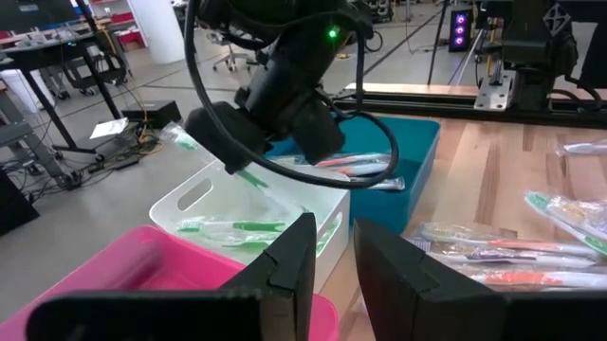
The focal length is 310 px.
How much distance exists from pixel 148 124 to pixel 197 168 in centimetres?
109.2

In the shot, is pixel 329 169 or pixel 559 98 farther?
pixel 559 98

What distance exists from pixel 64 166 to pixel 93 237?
4.015 ft

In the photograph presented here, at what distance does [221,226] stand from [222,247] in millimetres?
24

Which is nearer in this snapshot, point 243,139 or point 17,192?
point 243,139

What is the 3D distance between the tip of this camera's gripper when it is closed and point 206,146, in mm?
171

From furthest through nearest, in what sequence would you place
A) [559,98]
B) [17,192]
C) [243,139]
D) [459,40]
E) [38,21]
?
[459,40] → [38,21] → [17,192] → [559,98] → [243,139]

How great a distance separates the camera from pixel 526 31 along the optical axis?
451mm

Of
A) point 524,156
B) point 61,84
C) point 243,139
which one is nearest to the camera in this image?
point 243,139

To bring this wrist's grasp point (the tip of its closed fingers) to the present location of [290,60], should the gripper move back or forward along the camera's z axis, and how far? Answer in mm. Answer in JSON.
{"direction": "forward", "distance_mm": 151}

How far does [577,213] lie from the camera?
30.6 centimetres

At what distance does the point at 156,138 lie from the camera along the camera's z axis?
2.892 m

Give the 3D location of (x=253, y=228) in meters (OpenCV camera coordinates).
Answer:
(-0.060, 0.063, 0.349)

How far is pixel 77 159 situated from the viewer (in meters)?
2.726

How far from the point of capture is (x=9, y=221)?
6.530 ft

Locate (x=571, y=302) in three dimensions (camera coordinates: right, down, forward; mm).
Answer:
(30, 15, 35)

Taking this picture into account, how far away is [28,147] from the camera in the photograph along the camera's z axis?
226.5cm

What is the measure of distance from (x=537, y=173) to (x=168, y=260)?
481 millimetres

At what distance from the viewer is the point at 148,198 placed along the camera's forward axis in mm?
2111

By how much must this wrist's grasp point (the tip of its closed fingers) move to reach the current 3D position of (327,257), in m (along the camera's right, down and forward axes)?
(0.011, 0.064, 0.195)

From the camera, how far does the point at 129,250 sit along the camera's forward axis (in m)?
0.330

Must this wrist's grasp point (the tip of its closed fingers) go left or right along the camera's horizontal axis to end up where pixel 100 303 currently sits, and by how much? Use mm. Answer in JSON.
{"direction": "left", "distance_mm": 34}

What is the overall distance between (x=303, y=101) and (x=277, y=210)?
0.593ft

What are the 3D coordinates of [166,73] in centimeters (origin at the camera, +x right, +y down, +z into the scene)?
(-230.9, -165.1, 504.5)

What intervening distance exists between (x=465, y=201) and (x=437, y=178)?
0.057 m

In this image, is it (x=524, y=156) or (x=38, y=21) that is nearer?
(x=524, y=156)

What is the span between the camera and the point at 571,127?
0.489 m
